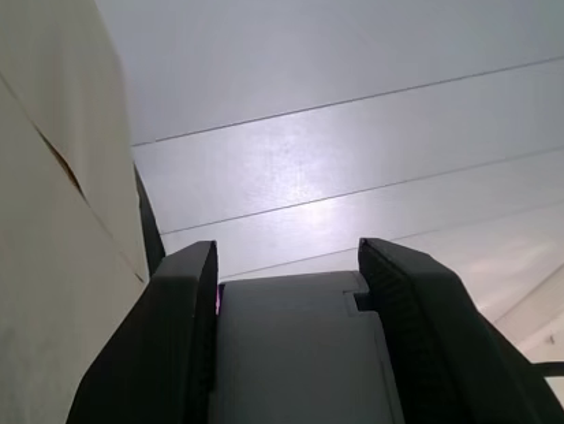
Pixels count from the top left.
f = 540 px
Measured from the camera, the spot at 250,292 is 9.3 cm away.
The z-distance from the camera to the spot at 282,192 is 109.7 cm.
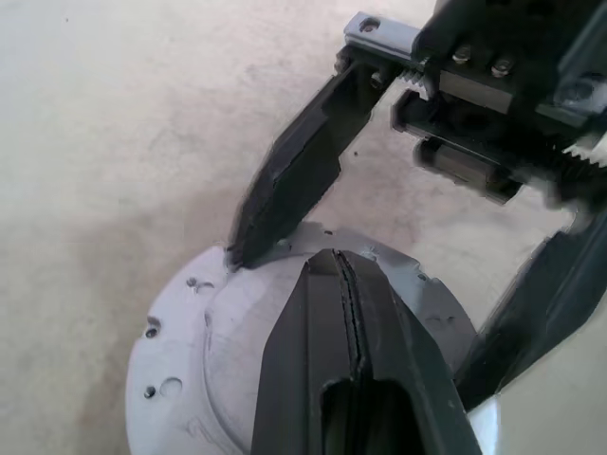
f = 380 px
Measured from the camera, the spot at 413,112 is 11.1 cm away.
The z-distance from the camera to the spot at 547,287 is 7.7 cm.
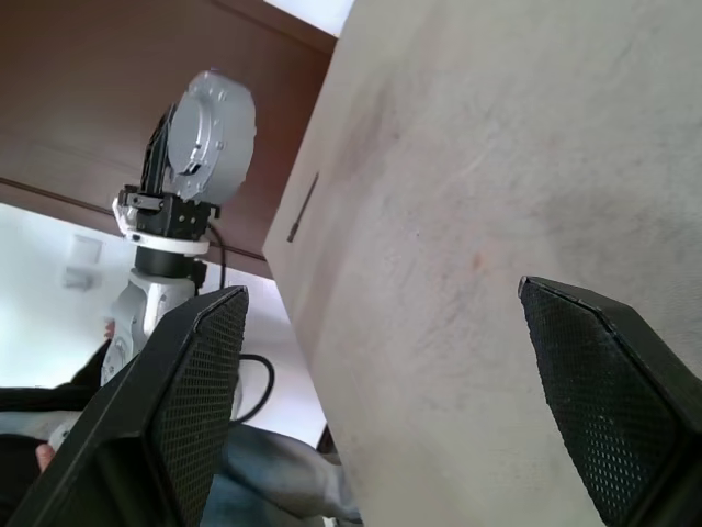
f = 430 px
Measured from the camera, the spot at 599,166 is 14.4 cm away.
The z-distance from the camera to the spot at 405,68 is 34.1 cm.
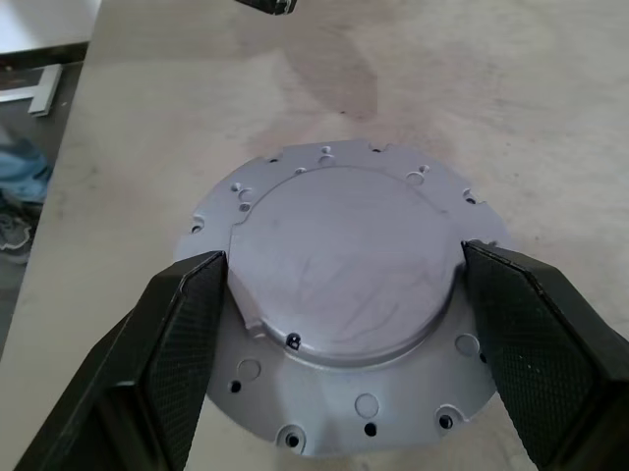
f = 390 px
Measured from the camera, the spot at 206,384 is 8.0 cm away.
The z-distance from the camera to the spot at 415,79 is 18.4 cm.
